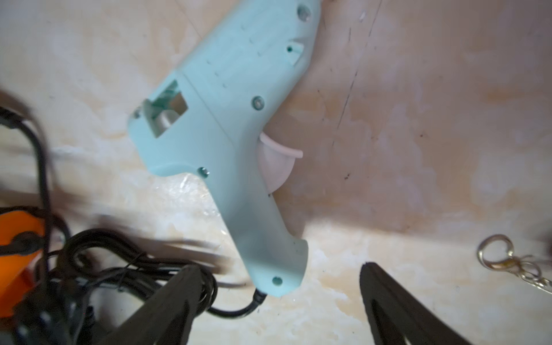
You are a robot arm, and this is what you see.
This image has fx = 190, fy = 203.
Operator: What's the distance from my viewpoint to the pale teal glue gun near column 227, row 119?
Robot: roughly 0.081 m
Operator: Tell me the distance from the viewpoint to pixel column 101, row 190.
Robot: roughly 0.129 m
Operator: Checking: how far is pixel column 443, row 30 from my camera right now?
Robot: roughly 0.093 m
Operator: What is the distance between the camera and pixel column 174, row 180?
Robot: roughly 0.124 m
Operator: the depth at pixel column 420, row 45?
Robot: roughly 0.095 m
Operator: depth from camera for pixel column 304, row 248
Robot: roughly 0.110 m
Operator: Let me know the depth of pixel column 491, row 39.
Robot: roughly 0.093 m
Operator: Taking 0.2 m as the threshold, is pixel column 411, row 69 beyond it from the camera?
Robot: no
